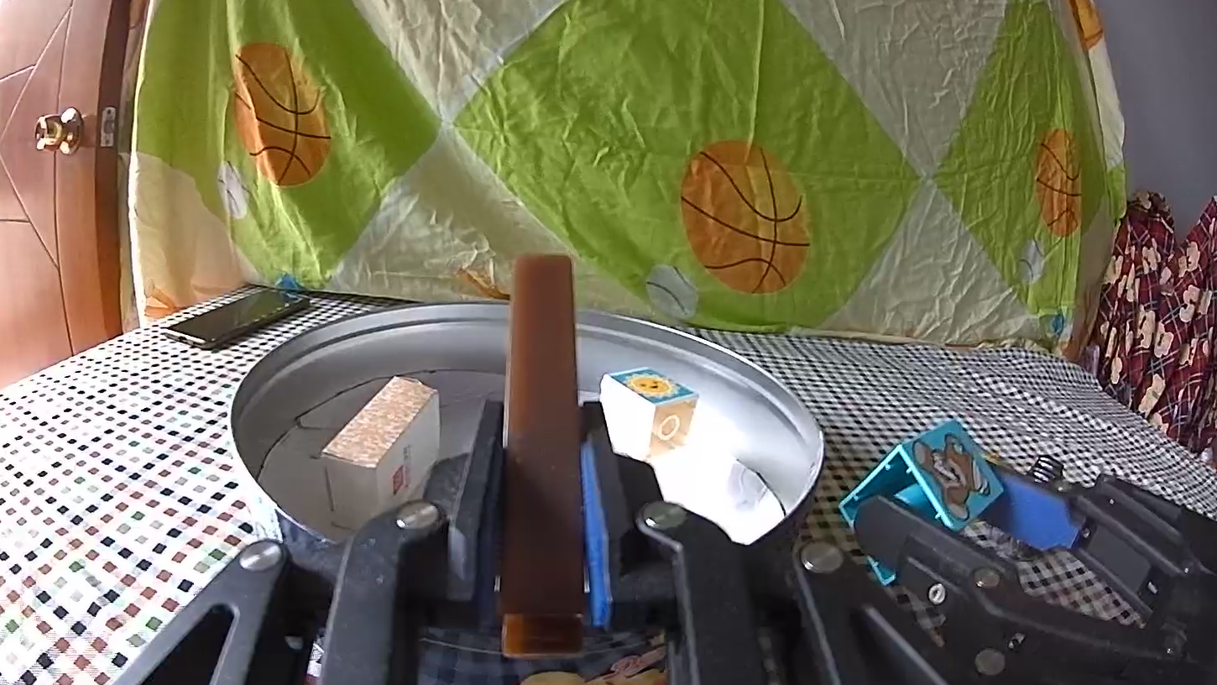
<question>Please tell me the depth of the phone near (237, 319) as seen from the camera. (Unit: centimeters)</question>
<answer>About 43 cm from the camera.</answer>
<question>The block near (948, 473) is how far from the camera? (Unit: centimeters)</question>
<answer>10 cm or so.</answer>
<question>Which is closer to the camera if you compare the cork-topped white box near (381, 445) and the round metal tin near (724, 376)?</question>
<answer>That would be the cork-topped white box.</answer>
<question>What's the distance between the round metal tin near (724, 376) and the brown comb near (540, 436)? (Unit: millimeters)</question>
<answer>My estimate is 216 mm.</answer>
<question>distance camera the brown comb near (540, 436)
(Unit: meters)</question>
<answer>Estimated at 0.11 m.</answer>
